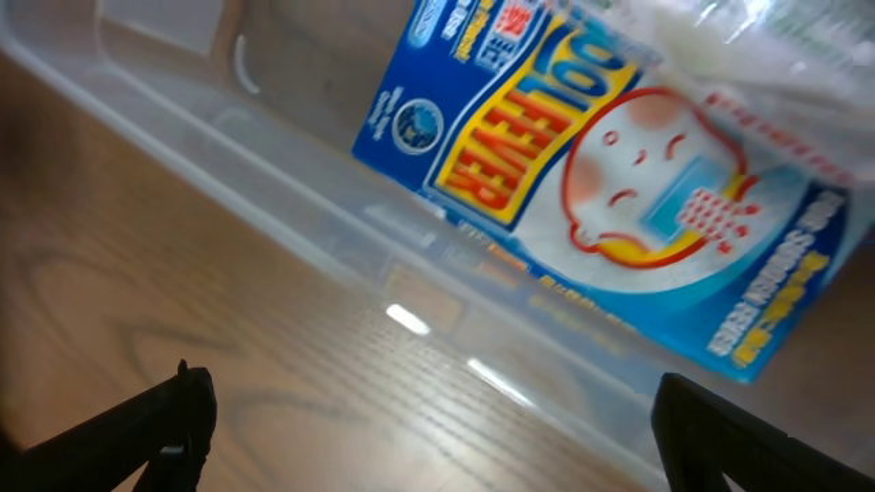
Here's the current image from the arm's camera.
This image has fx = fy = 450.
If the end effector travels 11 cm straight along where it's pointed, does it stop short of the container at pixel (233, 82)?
Yes.
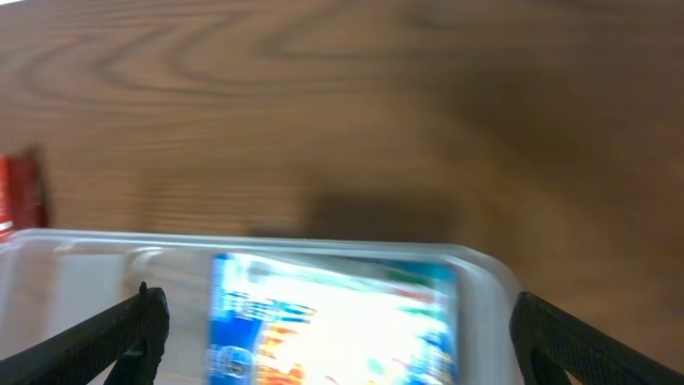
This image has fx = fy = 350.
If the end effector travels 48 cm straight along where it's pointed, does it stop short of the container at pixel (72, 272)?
No.
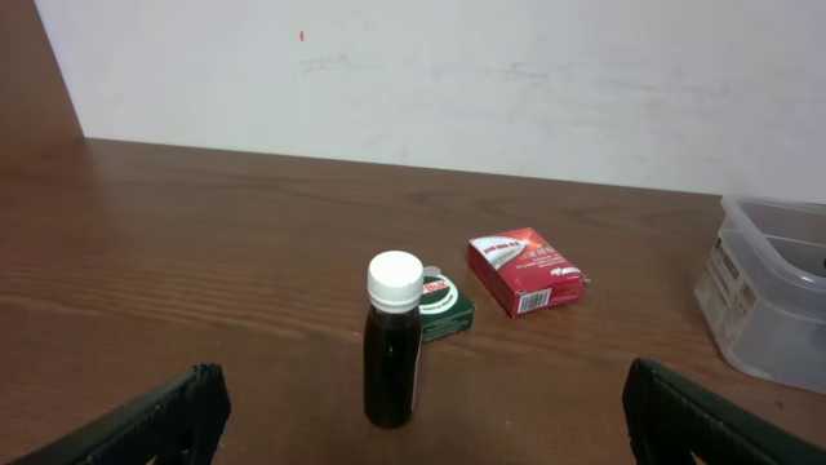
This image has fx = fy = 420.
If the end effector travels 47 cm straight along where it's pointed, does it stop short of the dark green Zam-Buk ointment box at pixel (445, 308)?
No.
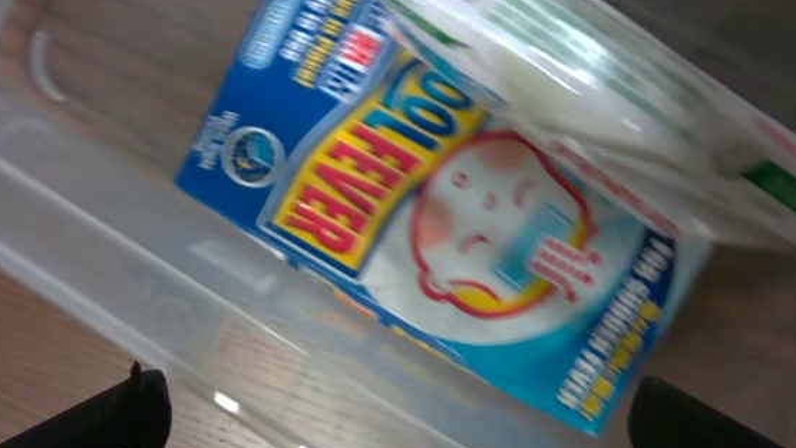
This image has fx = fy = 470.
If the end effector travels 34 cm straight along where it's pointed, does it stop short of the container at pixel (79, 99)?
No.
